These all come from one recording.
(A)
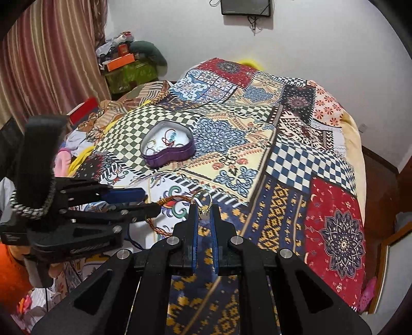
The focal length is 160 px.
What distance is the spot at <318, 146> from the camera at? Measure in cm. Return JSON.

{"value_cm": 29.7}

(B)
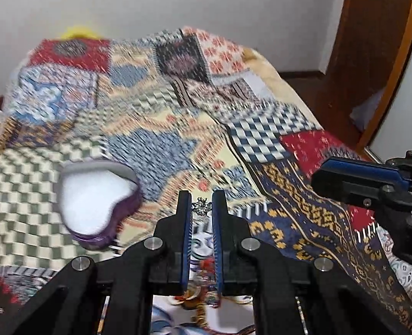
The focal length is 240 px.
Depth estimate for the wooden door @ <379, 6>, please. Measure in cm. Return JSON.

{"value_cm": 110.7}

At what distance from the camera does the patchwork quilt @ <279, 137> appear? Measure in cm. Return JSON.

{"value_cm": 36.5}

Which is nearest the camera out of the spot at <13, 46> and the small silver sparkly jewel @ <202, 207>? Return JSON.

{"value": "small silver sparkly jewel @ <202, 207>"}

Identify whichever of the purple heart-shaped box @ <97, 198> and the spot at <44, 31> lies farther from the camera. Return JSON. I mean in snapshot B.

{"value": "spot at <44, 31>"}

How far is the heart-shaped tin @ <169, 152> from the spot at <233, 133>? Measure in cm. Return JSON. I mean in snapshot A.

{"value_cm": 13.5}

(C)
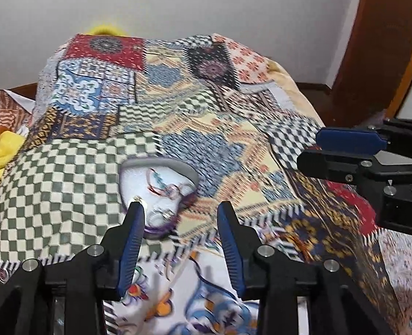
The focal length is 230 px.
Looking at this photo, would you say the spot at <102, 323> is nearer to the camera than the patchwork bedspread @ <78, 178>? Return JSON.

{"value": true}

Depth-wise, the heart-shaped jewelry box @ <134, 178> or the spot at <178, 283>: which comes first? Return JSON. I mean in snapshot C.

{"value": "spot at <178, 283>"}

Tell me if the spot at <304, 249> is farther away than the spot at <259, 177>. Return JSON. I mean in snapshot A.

{"value": false}

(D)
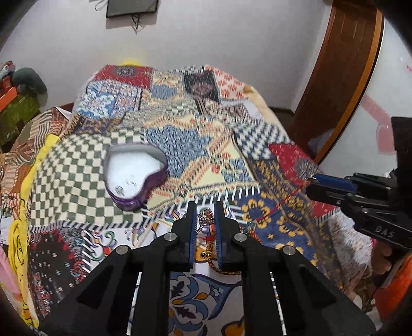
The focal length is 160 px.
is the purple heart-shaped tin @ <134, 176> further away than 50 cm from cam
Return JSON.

{"value": false}

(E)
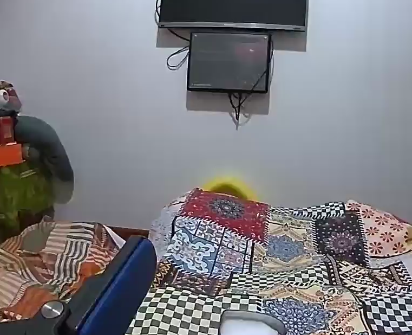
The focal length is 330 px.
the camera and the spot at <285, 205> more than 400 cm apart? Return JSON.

{"value": false}

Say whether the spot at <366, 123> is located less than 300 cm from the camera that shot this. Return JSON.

{"value": true}

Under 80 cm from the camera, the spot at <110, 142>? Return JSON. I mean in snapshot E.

{"value": false}

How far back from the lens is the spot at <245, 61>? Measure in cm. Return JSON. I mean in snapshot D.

{"value_cm": 130.6}

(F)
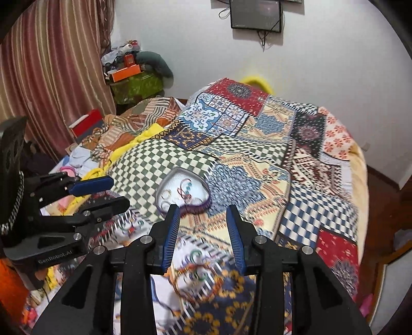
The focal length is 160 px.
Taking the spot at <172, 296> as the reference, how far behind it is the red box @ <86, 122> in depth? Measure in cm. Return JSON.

{"value_cm": 79.5}

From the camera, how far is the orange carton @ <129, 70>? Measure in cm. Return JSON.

{"value_cm": 116.8}

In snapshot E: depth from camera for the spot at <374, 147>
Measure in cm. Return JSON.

{"value_cm": 156.7}

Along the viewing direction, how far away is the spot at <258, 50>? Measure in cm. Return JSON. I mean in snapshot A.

{"value_cm": 97.9}

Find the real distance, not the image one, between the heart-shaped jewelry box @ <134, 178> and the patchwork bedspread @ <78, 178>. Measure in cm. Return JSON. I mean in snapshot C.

{"value_cm": 7.8}

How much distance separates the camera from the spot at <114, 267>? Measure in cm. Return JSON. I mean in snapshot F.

{"value_cm": 6.1}

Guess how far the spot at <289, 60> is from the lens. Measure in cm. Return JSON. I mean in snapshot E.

{"value_cm": 154.6}

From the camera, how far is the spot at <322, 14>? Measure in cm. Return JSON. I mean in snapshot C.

{"value_cm": 139.8}

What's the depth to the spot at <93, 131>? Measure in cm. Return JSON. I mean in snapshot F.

{"value_cm": 84.9}

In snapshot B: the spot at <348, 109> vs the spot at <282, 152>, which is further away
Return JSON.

{"value": "spot at <348, 109>"}

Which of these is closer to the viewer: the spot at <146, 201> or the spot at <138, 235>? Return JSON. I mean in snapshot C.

{"value": "spot at <138, 235>"}

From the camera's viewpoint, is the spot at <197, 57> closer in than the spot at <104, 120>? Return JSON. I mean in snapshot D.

{"value": false}

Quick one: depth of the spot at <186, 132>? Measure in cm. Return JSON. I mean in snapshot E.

{"value_cm": 170.0}

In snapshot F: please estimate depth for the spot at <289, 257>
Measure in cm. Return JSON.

{"value_cm": 6.3}

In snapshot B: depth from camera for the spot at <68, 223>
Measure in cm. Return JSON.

{"value_cm": 20.6}

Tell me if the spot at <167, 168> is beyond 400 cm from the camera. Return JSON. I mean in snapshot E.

{"value": false}

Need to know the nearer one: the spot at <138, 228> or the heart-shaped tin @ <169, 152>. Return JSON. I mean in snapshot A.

{"value": "spot at <138, 228>"}

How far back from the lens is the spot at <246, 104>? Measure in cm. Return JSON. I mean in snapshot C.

{"value_cm": 49.1}

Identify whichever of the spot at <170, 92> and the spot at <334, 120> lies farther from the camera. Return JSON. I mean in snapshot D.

{"value": "spot at <334, 120>"}

